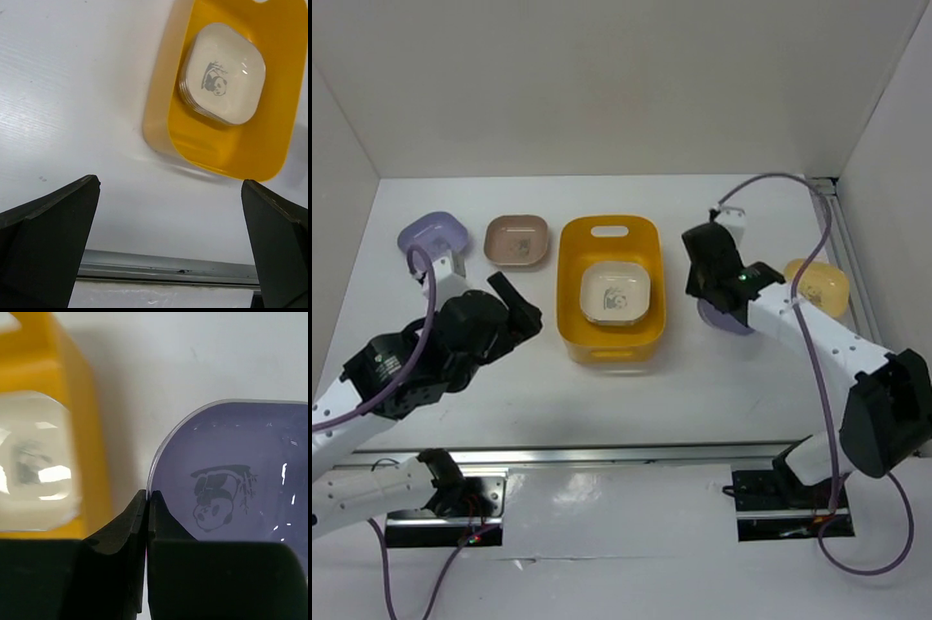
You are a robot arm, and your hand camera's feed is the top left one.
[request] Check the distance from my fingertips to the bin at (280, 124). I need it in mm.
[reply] Approx. 321 mm.
